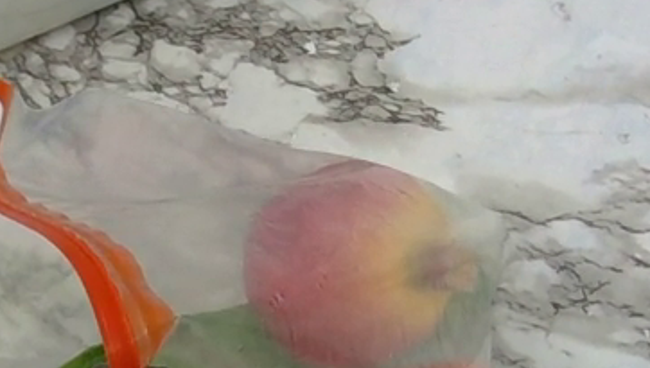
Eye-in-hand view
<question>60 centimeters: is pixel <566, 110> farther than that from the camera? Write 1 for yes and 0 for no.</question>
<answer>0</answer>
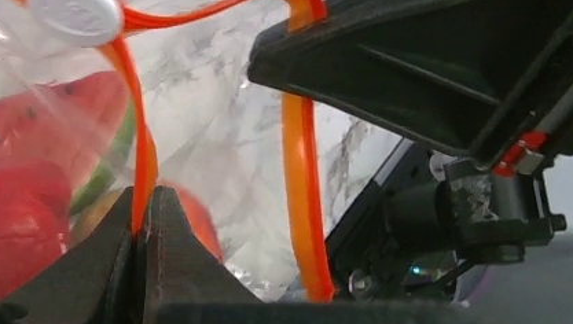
<question>30 centimeters: is pixel <370, 198> farther than that from the camera? Write 1 for yes and 0 for no.</question>
<answer>1</answer>
